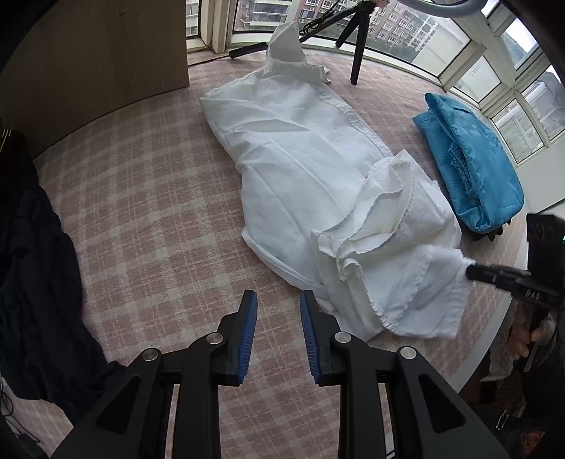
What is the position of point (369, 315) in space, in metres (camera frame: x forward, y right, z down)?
(0.162, 0.075, 0.064)

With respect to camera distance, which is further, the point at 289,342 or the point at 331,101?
the point at 331,101

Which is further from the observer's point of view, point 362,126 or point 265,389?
point 362,126

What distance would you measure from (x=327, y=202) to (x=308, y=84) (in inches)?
8.99

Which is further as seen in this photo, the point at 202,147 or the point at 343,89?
the point at 343,89

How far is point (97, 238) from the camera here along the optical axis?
16.8cm

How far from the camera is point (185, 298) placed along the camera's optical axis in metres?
0.177

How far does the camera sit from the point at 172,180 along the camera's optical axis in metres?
0.203

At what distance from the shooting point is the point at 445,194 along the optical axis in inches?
11.87

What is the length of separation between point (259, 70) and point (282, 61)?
3.8 cm

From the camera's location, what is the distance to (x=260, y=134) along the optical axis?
191 mm

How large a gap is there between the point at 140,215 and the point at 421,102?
65.6 centimetres

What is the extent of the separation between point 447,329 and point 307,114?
32.0cm

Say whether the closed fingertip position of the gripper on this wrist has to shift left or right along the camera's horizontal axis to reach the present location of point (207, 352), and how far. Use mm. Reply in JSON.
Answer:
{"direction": "left", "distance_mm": 26}

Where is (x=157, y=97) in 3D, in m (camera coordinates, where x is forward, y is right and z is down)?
(0.229, -0.178, -0.204)

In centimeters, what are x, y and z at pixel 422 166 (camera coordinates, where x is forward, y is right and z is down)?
(30.6, 25.1, -12.6)

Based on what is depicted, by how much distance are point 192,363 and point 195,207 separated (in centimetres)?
16.7

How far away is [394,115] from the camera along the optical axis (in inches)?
13.04

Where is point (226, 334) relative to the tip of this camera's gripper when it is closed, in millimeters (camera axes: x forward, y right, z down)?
(-51, -21, 4)

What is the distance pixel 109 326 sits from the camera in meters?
0.150

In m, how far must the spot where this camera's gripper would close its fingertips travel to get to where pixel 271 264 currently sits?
0.055

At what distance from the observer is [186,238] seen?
19.1 cm

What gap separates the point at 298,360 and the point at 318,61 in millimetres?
512

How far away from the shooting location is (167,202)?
0.196 m

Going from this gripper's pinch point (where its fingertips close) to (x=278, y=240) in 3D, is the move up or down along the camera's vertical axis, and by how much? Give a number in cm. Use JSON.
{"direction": "up", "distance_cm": 3.3}
